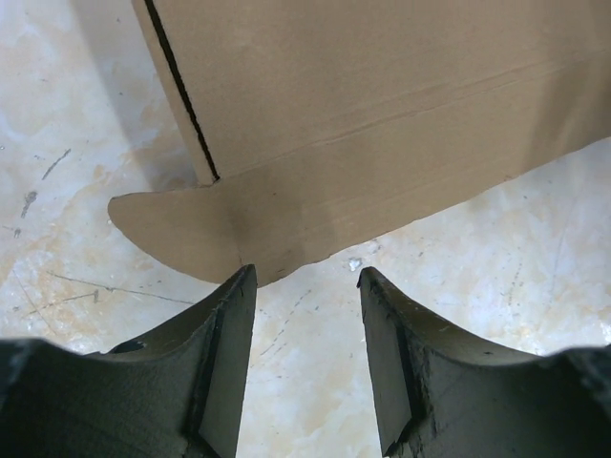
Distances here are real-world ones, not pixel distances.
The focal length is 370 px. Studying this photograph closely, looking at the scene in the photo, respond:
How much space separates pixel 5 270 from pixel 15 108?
0.078 meters

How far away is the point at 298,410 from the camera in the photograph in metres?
0.236

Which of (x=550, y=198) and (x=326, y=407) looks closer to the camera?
(x=326, y=407)

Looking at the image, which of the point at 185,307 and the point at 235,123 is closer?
the point at 235,123

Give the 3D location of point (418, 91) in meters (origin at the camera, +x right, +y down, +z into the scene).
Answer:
(0.048, -0.062, 0.165)

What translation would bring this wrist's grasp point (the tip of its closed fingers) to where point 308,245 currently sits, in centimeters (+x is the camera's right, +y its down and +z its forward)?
(-0.2, -1.1, 2.8)

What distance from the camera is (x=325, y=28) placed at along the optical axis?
0.492ft

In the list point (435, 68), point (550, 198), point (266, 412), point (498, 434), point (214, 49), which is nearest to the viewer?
point (498, 434)

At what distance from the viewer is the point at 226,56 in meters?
0.143

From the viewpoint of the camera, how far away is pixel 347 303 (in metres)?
0.236

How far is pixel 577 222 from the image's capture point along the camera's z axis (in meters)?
0.285

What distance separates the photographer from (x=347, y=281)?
0.234 meters

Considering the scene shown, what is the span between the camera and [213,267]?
0.582 feet

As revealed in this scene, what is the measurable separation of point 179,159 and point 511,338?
0.868ft

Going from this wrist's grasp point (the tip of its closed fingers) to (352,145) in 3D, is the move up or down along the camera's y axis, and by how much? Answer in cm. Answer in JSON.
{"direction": "up", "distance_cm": 5.6}

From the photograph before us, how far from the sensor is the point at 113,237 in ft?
0.632

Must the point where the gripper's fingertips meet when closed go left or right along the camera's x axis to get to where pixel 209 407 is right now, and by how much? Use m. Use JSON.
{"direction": "left", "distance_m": 0.024}

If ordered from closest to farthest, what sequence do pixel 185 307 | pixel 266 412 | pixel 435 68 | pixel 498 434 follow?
pixel 498 434
pixel 435 68
pixel 185 307
pixel 266 412

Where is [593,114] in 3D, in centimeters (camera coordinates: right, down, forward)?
(15.9, -6.4, 20.7)

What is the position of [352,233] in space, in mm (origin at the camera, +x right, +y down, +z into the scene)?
(21, 2, 182)

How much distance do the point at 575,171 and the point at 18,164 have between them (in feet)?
1.164

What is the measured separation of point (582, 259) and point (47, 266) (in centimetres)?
36.3

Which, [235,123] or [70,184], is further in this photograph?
[70,184]

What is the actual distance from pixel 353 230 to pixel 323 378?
0.111m

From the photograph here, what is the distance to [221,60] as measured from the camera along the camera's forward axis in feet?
0.467

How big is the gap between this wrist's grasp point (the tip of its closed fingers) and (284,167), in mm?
48
